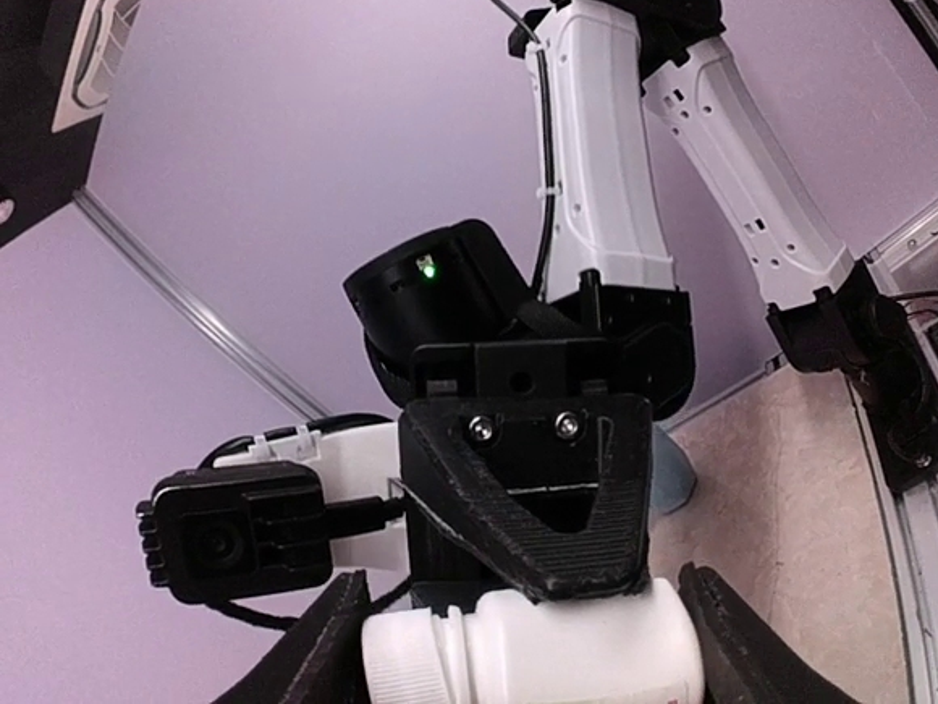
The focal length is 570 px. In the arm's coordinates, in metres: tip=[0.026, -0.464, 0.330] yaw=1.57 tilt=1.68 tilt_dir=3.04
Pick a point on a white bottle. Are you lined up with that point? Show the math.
White bottle: pixel (620, 648)
Where the gripper would land if lowered vertically: (526, 599)
Error right in the image ≈ 0.012 m
Error up in the image ≈ -0.014 m
Image right, in the arm's axes = (cos(yaw), sin(yaw)) = (cos(1.57), sin(1.57)) = (0.001, 1.000)
Image up, in the arm's axes = (-sin(yaw), cos(yaw)) = (-1.000, 0.001)
Move = error right × image right + error up × image up = 0.012 × (0.001, 1.000) + (-0.014) × (-1.000, 0.001) = (0.014, 0.012) m
Target = tip + move = (0.026, -0.464) + (0.014, 0.012) = (0.040, -0.452) m
Length of the move = √(0.014² + 0.012²) = 0.018 m
Lined up (within 0.02 m)? 0.018 < 0.02, so yes
